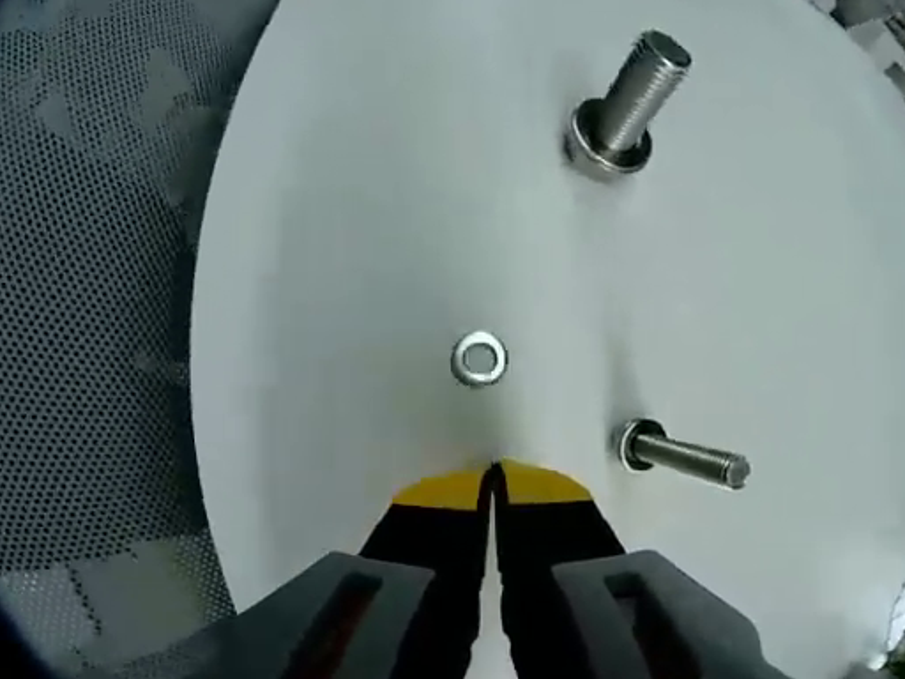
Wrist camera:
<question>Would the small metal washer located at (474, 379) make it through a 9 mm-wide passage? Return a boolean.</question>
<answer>false</answer>
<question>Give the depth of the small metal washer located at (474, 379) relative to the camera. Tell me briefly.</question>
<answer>Looks like 129 mm.</answer>
